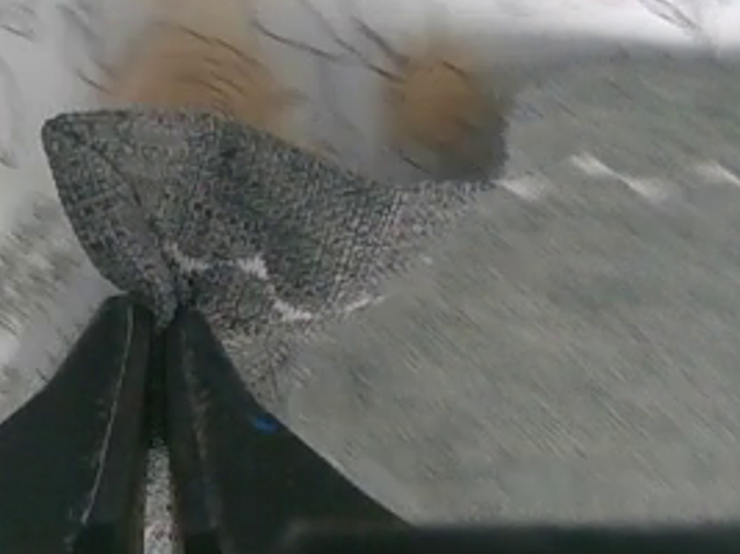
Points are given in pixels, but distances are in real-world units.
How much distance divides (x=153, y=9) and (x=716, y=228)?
103 mm

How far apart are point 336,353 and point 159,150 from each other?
0.054m

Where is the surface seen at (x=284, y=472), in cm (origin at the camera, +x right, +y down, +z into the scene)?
(-0.7, 1.6, 9.0)

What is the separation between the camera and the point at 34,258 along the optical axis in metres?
0.166

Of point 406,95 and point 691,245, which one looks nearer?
point 406,95

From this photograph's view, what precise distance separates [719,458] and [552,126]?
0.245 ft

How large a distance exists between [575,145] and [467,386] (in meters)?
0.044

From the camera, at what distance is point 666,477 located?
0.700ft

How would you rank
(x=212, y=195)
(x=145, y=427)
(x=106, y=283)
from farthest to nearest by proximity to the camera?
1. (x=106, y=283)
2. (x=212, y=195)
3. (x=145, y=427)

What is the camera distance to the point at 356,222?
0.520 ft

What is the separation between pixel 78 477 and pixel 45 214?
0.087 meters

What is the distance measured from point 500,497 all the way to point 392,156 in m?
0.067

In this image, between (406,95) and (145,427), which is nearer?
(145,427)

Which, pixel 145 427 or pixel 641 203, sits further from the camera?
pixel 641 203

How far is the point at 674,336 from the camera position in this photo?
0.203 meters

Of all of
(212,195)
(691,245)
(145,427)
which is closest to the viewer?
(145,427)

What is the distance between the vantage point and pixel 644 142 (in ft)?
0.612

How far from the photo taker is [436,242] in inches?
7.15

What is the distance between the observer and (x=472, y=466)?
0.656 ft

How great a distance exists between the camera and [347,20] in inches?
6.52

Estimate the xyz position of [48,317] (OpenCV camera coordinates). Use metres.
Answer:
(-0.052, 0.007, 0.170)

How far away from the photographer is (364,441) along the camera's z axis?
7.56 inches

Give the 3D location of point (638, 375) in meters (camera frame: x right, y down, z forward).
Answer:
(0.046, 0.017, 0.203)
